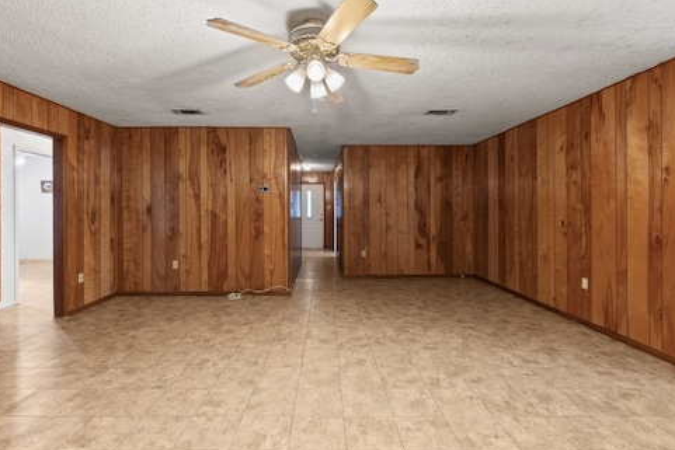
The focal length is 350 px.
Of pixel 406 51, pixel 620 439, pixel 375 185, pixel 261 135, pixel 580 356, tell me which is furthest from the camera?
pixel 375 185

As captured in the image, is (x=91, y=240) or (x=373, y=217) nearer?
(x=91, y=240)

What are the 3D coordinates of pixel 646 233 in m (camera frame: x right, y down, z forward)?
(2.60, 0.07, 3.23)

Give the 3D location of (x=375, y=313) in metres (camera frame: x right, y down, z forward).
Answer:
(0.42, 1.06, 4.29)

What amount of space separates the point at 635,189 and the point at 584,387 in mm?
1860

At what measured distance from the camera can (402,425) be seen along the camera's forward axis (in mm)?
2021

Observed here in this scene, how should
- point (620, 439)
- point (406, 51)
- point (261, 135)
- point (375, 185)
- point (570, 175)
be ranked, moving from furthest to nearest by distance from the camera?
point (375, 185), point (261, 135), point (570, 175), point (406, 51), point (620, 439)

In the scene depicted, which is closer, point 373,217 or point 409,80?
point 409,80

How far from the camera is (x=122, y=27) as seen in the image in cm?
212

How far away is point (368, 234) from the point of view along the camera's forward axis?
6657 mm

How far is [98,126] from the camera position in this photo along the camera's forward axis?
4373 mm

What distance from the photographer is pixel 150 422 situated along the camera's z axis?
194 cm

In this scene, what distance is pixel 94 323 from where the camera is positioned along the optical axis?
12.0 ft

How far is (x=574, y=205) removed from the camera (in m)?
4.06

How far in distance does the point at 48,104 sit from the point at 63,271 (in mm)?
1879

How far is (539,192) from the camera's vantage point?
4681mm

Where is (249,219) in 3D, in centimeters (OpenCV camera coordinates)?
(-132, -9, 499)

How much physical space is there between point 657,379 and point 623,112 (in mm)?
2256

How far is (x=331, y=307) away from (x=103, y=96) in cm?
354

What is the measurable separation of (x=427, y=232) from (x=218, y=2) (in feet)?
18.2

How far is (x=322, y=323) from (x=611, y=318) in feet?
9.15

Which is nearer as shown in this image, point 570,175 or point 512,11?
point 512,11

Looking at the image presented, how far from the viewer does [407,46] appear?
2558 millimetres
